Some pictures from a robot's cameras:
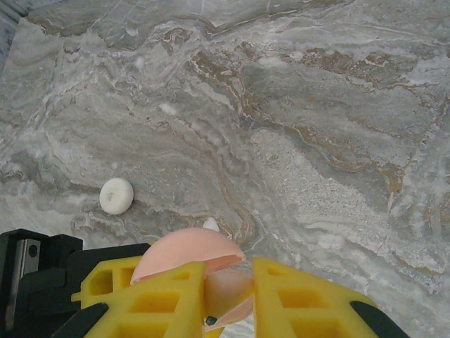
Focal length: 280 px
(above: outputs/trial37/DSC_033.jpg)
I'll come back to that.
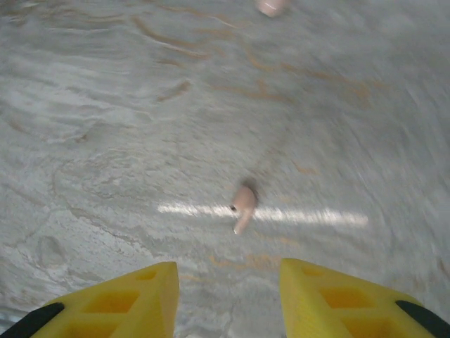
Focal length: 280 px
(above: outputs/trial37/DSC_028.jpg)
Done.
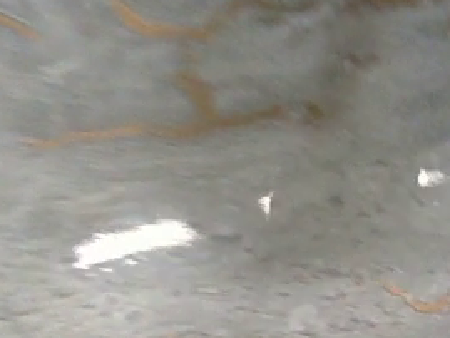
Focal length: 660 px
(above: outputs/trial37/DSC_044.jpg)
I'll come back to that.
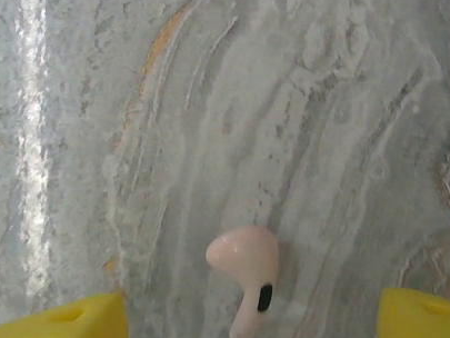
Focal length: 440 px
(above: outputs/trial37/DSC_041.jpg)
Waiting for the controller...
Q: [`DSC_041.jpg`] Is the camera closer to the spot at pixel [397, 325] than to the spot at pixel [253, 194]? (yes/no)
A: Yes
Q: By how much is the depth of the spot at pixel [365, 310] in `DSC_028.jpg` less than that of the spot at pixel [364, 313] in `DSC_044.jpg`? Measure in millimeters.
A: 54 mm
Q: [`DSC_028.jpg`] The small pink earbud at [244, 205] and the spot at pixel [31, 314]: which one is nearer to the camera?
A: The spot at pixel [31, 314]
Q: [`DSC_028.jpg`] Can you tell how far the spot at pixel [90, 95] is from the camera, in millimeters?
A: ~183 mm
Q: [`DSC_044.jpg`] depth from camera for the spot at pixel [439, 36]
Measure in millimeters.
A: ~91 mm
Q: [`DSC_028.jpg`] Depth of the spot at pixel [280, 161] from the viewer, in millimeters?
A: ~159 mm
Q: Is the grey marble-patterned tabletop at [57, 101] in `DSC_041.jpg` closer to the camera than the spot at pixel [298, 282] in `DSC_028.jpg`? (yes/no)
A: No
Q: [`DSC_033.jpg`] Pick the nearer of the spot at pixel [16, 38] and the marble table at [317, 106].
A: The marble table at [317, 106]
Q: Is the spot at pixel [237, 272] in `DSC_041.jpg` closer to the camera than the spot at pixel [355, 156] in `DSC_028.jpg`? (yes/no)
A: Yes
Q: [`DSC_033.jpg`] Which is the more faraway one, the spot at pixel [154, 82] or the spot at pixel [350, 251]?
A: The spot at pixel [154, 82]
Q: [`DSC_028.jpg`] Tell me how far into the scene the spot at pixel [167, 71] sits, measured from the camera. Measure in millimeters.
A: ~164 mm
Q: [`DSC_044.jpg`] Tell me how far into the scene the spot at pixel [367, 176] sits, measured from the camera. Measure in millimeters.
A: ~102 mm
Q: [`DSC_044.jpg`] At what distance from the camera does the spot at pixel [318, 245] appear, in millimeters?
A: ~109 mm
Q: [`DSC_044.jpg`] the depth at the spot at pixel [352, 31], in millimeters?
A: ~92 mm
